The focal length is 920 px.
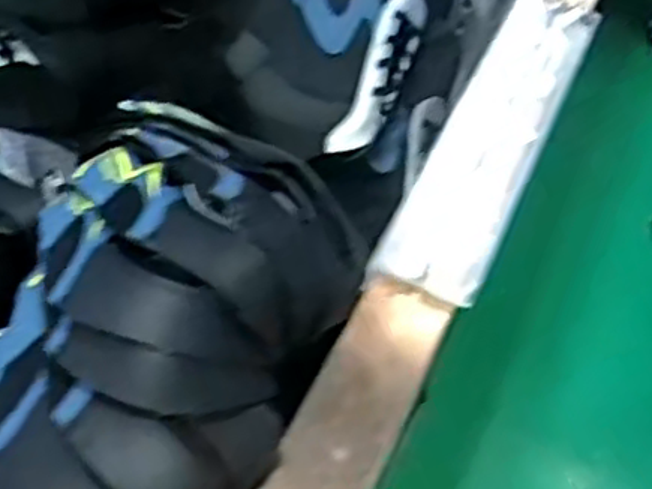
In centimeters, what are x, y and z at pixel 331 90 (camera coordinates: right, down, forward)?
(0.4, -10.8, 64.2)

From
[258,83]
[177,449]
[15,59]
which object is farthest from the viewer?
[15,59]

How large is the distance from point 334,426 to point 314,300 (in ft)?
0.221

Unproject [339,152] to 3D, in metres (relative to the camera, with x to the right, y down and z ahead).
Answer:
(0.009, -0.065, 0.647)

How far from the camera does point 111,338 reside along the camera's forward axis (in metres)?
0.437

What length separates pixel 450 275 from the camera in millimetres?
1425

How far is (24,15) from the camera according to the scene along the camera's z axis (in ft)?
2.482

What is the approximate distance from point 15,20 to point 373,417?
480mm

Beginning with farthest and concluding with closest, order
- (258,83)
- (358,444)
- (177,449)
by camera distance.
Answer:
(258,83), (358,444), (177,449)

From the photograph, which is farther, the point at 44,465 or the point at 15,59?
the point at 15,59

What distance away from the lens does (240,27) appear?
0.649 m

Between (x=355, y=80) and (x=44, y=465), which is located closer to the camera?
(x=44, y=465)

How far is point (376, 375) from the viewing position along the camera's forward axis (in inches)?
19.92

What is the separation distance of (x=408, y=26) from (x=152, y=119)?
209 millimetres

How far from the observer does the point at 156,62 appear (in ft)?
2.485

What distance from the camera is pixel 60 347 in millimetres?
451

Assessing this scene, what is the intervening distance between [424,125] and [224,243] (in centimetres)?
31.4

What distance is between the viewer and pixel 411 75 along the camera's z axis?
0.712 m

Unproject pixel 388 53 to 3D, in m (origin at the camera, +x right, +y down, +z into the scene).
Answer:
(0.044, -0.135, 0.644)

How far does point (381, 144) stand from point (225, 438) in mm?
322

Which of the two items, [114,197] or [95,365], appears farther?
[114,197]

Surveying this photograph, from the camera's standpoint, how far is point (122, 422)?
0.424 metres

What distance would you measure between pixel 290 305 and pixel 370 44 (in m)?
0.248
